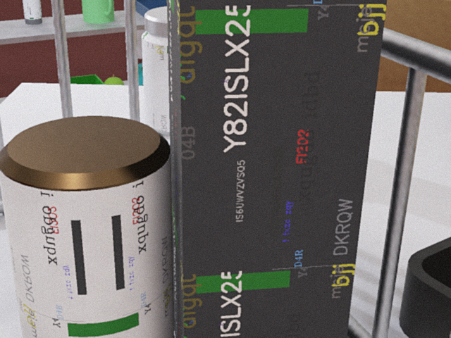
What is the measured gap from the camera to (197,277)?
0.251 m

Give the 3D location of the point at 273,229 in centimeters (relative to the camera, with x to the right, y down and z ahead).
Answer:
(1.8, 2.3, 24.6)

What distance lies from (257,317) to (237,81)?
99 millimetres

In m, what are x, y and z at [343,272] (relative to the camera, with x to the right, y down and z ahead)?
(0.047, 0.041, 0.259)

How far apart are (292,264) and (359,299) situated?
0.424 ft

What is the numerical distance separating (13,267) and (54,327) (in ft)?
0.095

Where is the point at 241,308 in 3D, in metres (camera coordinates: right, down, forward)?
(0.006, 0.055, 0.260)

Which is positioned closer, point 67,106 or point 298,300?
point 298,300

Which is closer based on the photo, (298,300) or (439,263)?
(298,300)

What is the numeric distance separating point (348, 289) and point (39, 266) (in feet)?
0.395

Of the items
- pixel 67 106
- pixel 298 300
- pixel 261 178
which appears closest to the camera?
pixel 261 178

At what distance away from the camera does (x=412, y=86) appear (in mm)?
255

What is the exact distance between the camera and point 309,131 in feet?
0.758

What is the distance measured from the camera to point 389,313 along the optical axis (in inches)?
11.84

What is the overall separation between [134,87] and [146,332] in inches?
8.77

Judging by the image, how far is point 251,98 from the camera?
223mm

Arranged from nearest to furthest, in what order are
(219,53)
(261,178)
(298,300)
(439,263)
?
(219,53) < (261,178) < (298,300) < (439,263)

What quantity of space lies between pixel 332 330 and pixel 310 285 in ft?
0.085

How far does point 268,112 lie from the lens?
0.226 meters

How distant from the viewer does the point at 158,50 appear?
54.8cm

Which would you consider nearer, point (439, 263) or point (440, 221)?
point (439, 263)

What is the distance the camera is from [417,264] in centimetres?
33.5

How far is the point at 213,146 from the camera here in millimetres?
228
